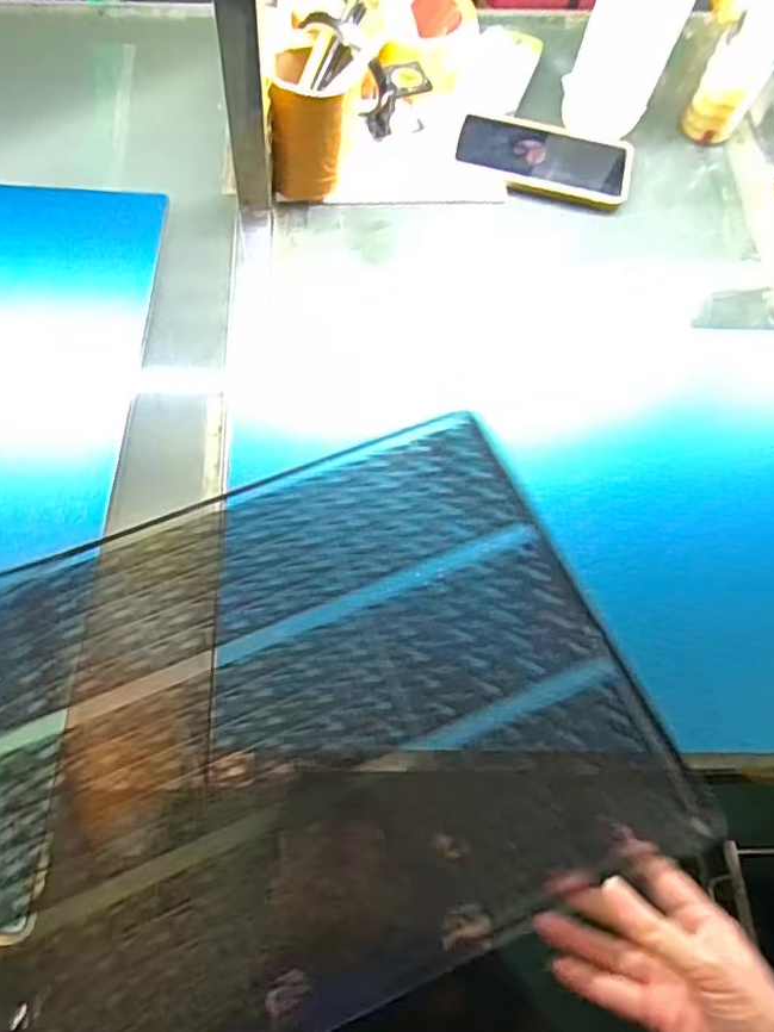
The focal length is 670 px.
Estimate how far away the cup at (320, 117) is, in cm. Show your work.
Opposite edges: (309, 49), (277, 200)
Physical size ≈ 13.6 cm
Apparent size = √((309 - 277)² + (200 - 49)²) = 154 px
Distance = focal length × physical size / apparent size = 670 × 13.6 / 154 = 59.2 cm
